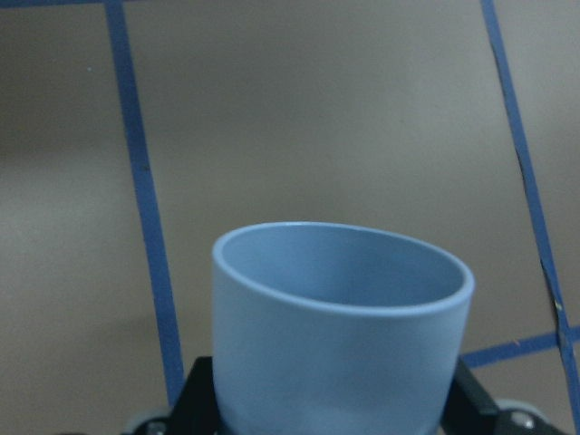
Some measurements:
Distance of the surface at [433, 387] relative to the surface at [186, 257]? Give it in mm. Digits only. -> 151
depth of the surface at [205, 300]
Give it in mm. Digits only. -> 232
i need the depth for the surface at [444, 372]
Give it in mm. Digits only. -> 131
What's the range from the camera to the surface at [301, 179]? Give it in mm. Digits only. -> 250
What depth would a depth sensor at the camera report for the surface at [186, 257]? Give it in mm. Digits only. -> 232
